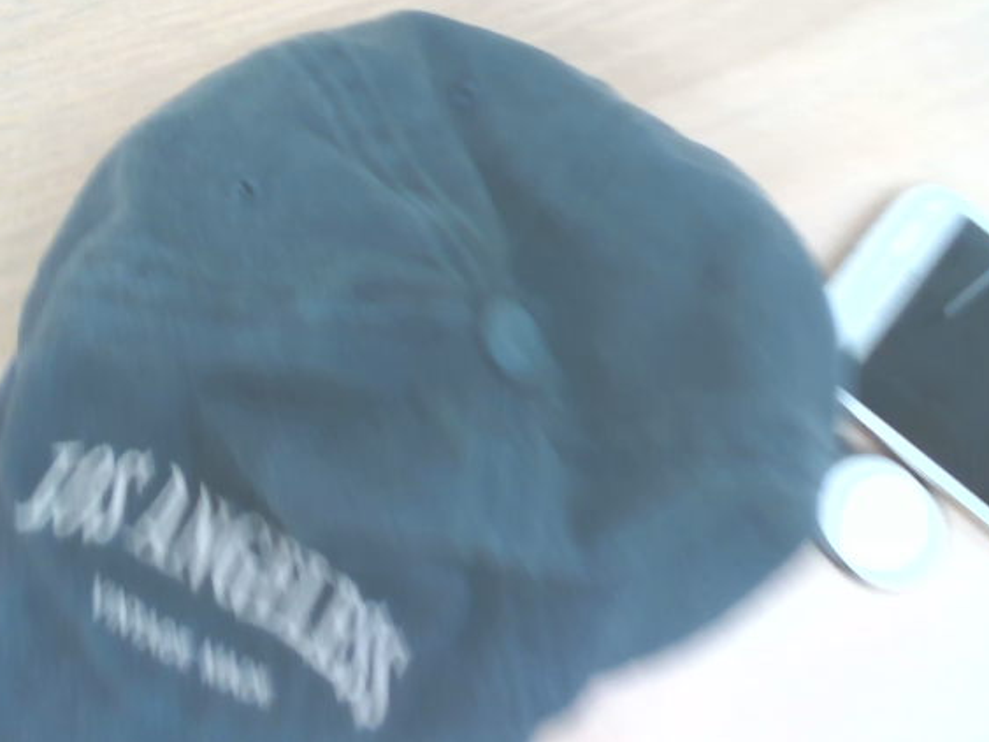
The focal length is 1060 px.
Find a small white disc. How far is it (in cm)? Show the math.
Position in the image: (880, 524)
Edges: (845, 569), (912, 476)
Size in pixels = sqrt((912 - 845)^2 + (569 - 476)^2) = 115 px
Real size: about 3.3 cm
Depth = focal length * real size / size in pixels = 1060 * 3.3 / 115 = 30.4 cm
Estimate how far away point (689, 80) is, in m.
0.326
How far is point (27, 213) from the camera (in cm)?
31.9
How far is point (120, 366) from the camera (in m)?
0.223
